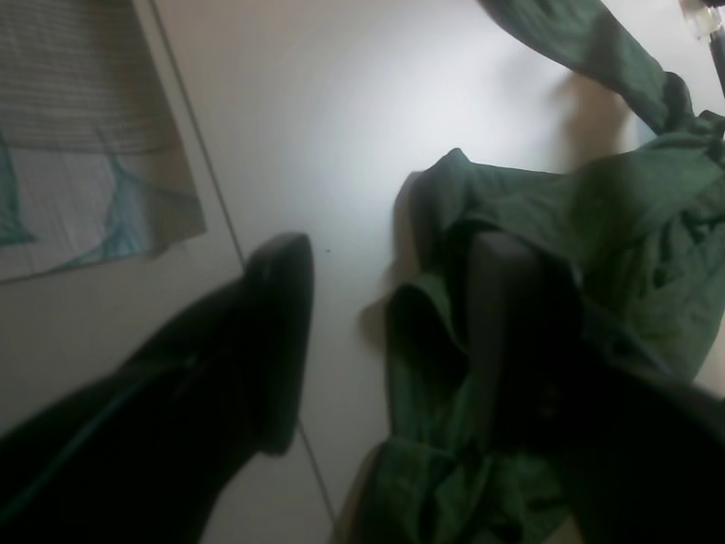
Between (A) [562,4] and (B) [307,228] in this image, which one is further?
(A) [562,4]

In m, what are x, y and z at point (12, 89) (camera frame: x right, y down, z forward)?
(-0.115, -0.060, 0.184)

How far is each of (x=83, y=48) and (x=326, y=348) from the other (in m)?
0.149

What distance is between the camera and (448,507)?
0.246 meters

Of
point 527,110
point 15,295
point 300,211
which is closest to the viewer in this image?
point 15,295

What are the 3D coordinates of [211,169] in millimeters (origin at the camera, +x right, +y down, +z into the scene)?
(-62, -42, 223)

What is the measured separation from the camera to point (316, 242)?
0.247m

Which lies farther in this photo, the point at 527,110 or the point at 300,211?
the point at 527,110

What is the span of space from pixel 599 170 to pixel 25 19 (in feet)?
1.202

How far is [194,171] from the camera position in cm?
21.8

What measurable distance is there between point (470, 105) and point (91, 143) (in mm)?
227

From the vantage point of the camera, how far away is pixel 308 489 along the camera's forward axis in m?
0.220

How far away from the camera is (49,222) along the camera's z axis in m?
0.182

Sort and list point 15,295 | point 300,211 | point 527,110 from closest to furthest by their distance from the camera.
point 15,295 → point 300,211 → point 527,110

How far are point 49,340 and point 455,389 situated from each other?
18.7cm

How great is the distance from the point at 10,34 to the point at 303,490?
0.198m

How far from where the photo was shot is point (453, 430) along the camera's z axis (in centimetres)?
27.2

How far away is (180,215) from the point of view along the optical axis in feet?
0.690

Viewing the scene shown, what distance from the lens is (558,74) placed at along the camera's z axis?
0.413 m

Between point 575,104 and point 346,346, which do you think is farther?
point 575,104

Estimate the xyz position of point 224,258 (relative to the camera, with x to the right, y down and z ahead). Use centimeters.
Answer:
(-5.5, -0.5, 21.8)

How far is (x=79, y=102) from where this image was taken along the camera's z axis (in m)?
0.196

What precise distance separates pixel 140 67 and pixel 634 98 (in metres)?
0.448
